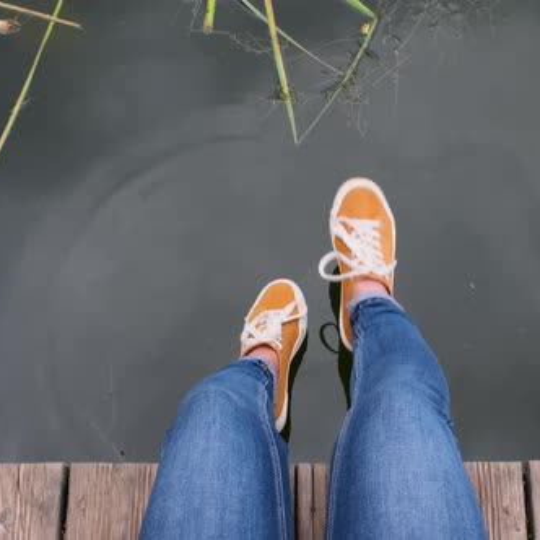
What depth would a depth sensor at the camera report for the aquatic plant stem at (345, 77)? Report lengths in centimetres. 152 cm.
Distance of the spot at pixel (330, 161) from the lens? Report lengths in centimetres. 151 cm.
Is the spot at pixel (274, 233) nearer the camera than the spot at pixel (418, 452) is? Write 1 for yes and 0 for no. 0
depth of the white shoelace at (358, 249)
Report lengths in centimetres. 143 cm.
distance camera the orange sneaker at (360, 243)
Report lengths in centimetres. 143 cm.
